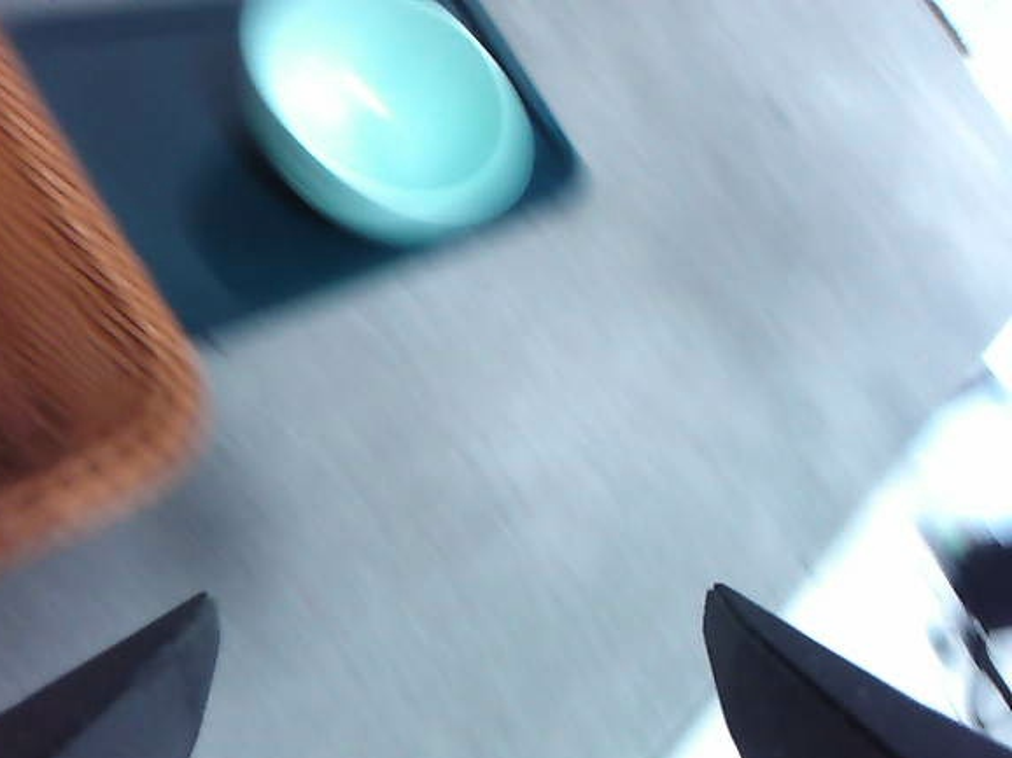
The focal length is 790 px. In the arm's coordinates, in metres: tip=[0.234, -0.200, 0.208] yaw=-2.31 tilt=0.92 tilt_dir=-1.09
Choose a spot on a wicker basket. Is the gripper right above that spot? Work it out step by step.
Wicker basket: at (34, 387)
Going straight down, the gripper lands at: (241, 740)
Gap right in the picture ≈ -0.087 m
Gap up in the picture ≈ 0.104 m
Picture right, in the arm's axes = (cos(yaw), sin(yaw)) = (cos(-2.31), sin(-2.31)) = (-0.674, -0.739)
Picture up, in the arm's axes = (-sin(yaw), cos(yaw)) = (0.739, -0.674)
Move = gap right × picture right + gap up × picture up = -0.087 × (-0.674, -0.739) + 0.104 × (0.739, -0.674) = (0.135, -0.006) m
New position = tip + move = (0.234, -0.200) + (0.135, -0.006) = (0.369, -0.206) m
Length of the move = √(0.135² + (-0.006)²) = 0.135 m
Lined up (within 0.02 m)? 0.135 ≥ 0.02, so no
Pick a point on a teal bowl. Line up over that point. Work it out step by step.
Teal bowl: at (386, 114)
Going straight down, the gripper lands at: (241, 740)
Gap right in the picture ≈ 0.029 m
Gap up in the picture ≈ 0.287 m
Picture right, in the arm's axes = (cos(yaw), sin(yaw)) = (cos(-2.31), sin(-2.31)) = (-0.674, -0.739)
Picture up, in the arm's axes = (-sin(yaw), cos(yaw)) = (0.739, -0.674)
Move = gap right × picture right + gap up × picture up = 0.029 × (-0.674, -0.739) + 0.287 × (0.739, -0.674) = (0.193, -0.215) m
New position = tip + move = (0.234, -0.200) + (0.193, -0.215) = (0.427, -0.415) m
Length of the move = √(0.193² + (-0.215)²) = 0.289 m
Lined up before moving (within 0.02 m)? 0.289 ≥ 0.02, so no
